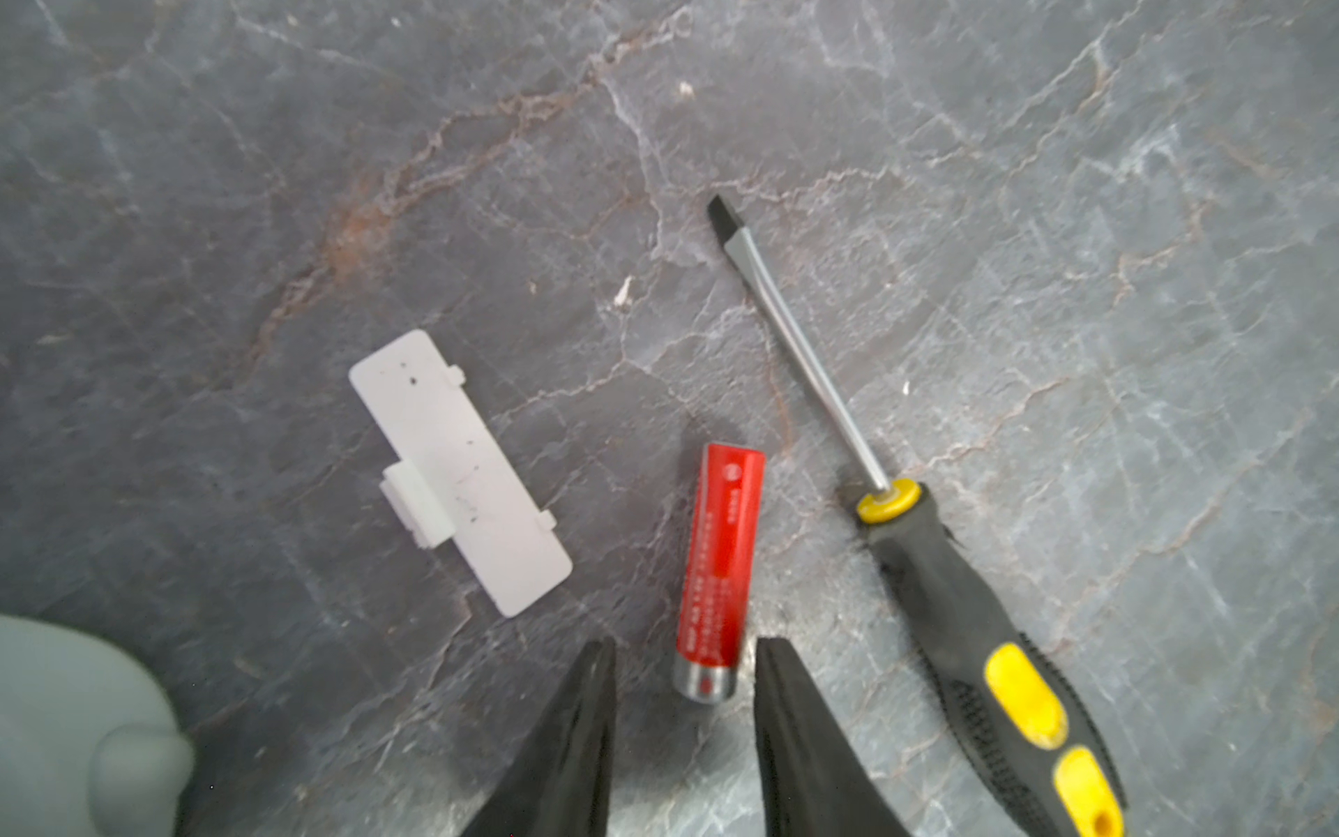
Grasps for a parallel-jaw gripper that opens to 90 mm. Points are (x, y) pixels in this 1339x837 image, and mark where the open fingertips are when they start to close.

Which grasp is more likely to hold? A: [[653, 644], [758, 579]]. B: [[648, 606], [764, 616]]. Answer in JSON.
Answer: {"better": "B", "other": "slips"}

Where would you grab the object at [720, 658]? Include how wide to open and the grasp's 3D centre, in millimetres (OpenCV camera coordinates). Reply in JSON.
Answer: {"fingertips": [[631, 560], [788, 573]], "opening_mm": 36, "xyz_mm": [8, 34, 104]}

